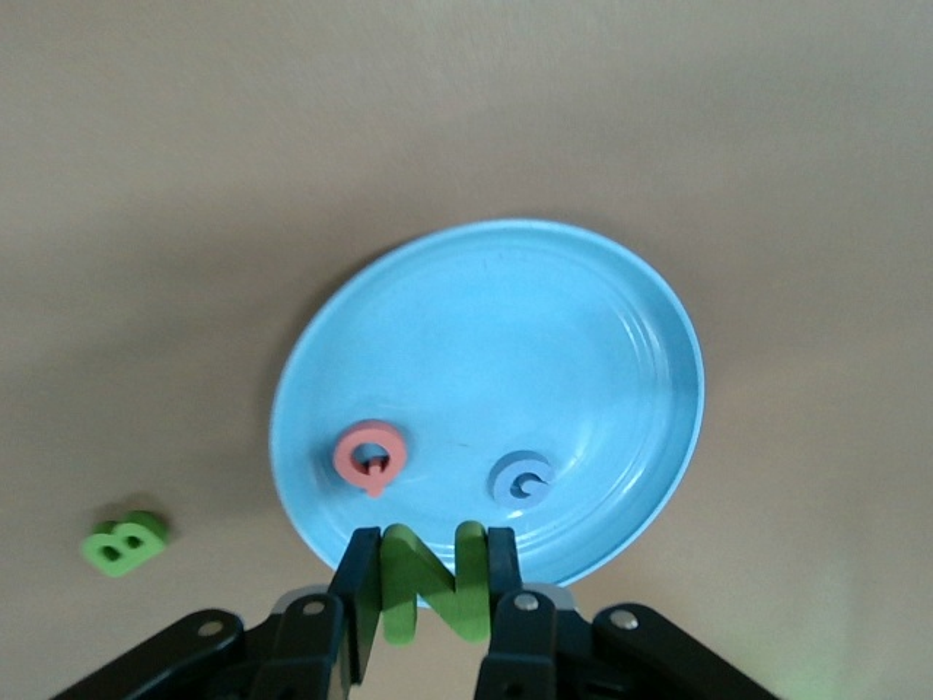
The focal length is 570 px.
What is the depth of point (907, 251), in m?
0.287
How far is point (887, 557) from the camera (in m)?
0.380
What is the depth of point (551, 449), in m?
0.287
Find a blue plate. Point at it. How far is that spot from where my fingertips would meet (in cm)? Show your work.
Where the fingertips would meet: at (432, 557), depth ≈ 16.4 cm
Blue plate: at (497, 339), depth ≈ 25.8 cm
Forward = object depth − fingertip depth = 25.8 − 16.4 = 9.4 cm
Right of the fingertips ≈ 2.4 cm
Down from the fingertips ≈ -6.6 cm
Distance = √(forward² + right² + down²) = √(9.4² + 2.4² + (-6.6)²) = 11.7 cm
